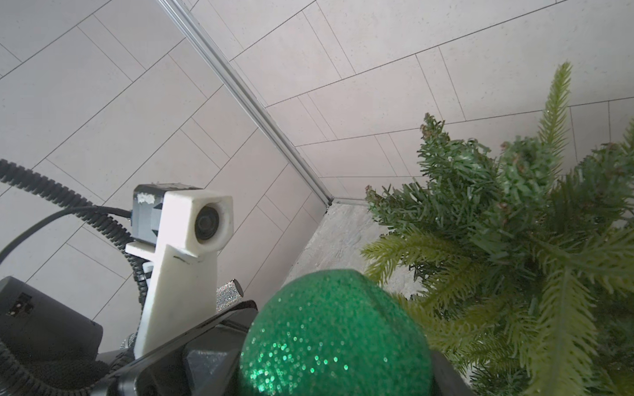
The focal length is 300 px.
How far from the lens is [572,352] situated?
105mm

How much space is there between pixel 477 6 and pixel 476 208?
11.65 inches

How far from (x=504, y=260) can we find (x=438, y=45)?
0.351 metres

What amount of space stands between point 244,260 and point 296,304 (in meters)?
0.779

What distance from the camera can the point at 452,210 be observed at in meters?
0.191

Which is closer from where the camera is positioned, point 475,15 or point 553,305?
point 553,305

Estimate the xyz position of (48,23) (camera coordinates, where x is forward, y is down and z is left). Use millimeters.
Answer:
(569, -302, 496)

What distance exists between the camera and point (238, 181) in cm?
80.0

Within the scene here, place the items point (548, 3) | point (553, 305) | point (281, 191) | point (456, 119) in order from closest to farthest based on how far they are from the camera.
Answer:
point (553, 305) → point (548, 3) → point (456, 119) → point (281, 191)

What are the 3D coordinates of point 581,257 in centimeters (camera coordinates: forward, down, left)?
(13.8, 2.7, -12.9)

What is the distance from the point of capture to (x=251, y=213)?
829mm

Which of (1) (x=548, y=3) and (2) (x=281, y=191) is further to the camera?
(2) (x=281, y=191)

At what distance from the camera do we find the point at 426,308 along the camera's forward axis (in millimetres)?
169

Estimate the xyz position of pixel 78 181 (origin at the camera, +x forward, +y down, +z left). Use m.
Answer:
(0.613, -0.032, 0.474)

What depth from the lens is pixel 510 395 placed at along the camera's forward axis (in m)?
0.216

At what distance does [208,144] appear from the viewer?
2.454 feet

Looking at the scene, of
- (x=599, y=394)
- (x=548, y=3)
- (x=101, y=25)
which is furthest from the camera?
(x=101, y=25)

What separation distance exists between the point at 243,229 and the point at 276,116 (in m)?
0.299

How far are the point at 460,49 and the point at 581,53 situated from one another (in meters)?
0.135

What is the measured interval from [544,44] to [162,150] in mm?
721

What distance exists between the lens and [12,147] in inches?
21.94

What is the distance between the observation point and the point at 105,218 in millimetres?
181

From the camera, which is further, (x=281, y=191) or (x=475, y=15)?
(x=281, y=191)
